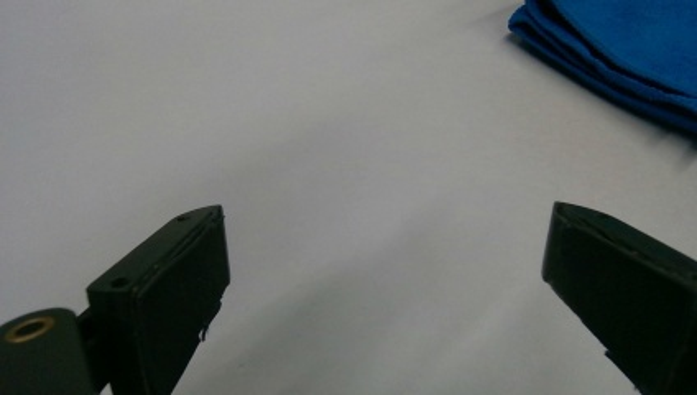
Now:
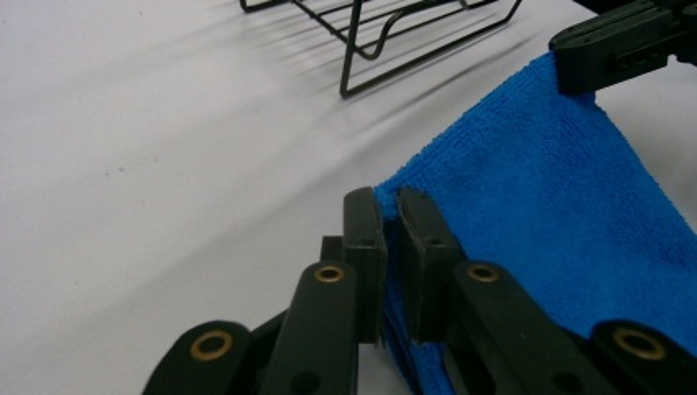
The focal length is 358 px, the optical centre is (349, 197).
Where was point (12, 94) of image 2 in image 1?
out of view
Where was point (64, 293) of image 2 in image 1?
[379, 40]
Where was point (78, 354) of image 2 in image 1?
[397, 61]
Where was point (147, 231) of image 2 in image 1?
[409, 20]
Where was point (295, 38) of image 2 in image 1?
out of view
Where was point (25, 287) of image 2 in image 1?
[358, 37]
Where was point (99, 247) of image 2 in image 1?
[387, 25]
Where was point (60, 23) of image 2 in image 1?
out of view
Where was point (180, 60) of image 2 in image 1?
out of view
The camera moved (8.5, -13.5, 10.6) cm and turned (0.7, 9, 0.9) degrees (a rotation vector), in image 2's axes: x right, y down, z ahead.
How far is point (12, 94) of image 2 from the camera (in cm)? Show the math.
Match in image 1: out of view, so can't triangulate
Depth ≈ 17.6 cm
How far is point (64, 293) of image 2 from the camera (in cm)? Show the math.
Match in image 1: (379, 40)
Lens distortion: small
Without the rotation = (379, 40) rotated by (-0.7, -9, -0.9) degrees = (320, 45)
Disparity in x = 320 - 64 = 256 px
Pixels from centre = 320 - 349 = -29 px
Depth = (focal length * move right - pixels from centre * move ahead) / disparity = (358 * 8.5 - (-29) * 10.6) / 256 = (3043 - (-307.4)) / 256 = 3350.4 / 256 = 13.1 cm
